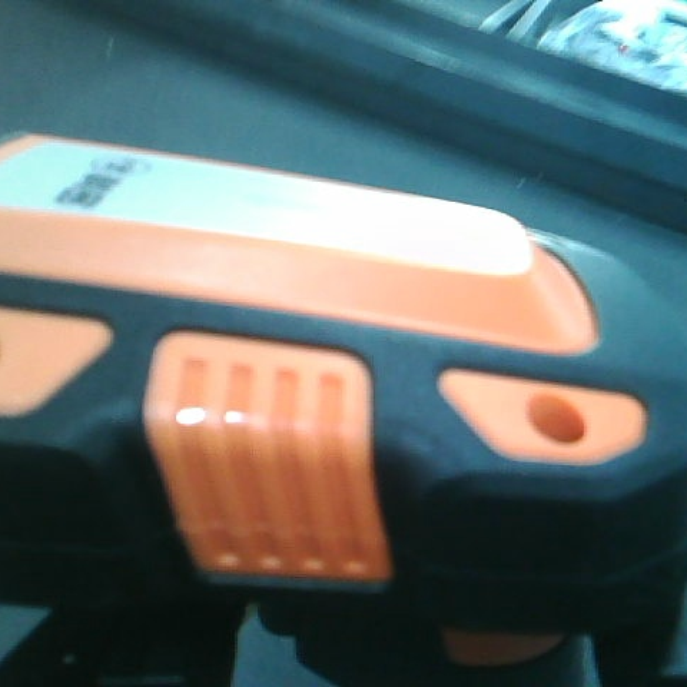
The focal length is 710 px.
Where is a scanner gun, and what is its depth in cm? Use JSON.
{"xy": [311, 402], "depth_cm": 6.0}
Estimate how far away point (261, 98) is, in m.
0.683
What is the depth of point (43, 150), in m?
0.085
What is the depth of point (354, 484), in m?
0.061
